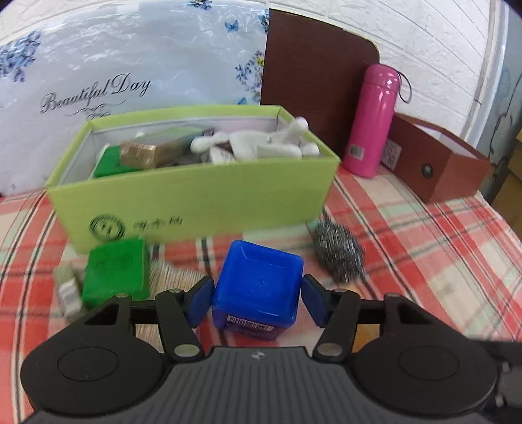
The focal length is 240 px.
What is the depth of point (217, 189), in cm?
20.6
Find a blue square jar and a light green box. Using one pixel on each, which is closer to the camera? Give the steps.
Blue square jar: at (256, 295), depth ≈ 13.1 cm
Light green box: at (162, 205), depth ≈ 19.9 cm
Comparison: 13.1 < 19.9
Answer: blue square jar
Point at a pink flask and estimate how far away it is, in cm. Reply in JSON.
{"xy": [381, 84], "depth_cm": 29.9}
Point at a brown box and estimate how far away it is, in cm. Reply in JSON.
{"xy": [441, 170], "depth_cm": 30.9}
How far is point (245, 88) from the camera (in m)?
0.30
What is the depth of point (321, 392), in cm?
4.4
